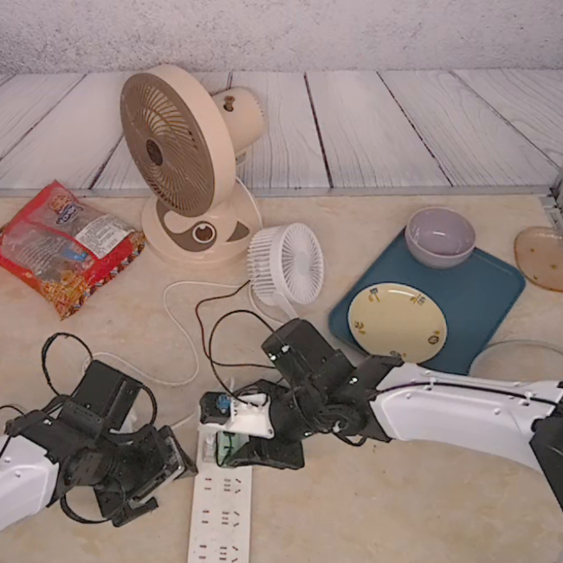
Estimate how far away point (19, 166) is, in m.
1.228
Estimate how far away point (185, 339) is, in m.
1.026
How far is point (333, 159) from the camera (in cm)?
122.0
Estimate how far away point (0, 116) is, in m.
1.145
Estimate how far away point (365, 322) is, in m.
1.033
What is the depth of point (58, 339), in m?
0.718
